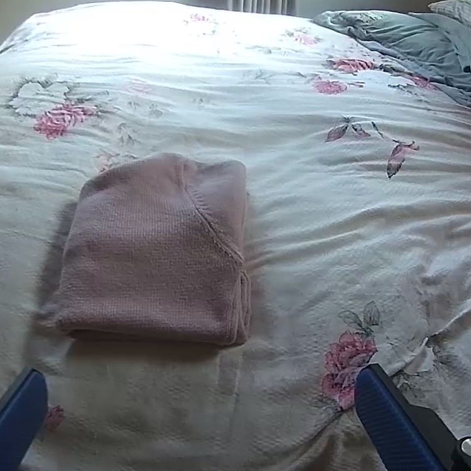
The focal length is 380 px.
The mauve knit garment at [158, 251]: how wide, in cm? 20.9 cm
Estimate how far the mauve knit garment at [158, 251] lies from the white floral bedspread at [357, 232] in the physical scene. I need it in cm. They're about 27.3 cm apart.
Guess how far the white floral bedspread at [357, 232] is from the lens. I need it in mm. The camera is 495 mm from the white floral bedspread at [357, 232].
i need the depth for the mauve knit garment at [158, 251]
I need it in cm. Close to 43.0 cm.
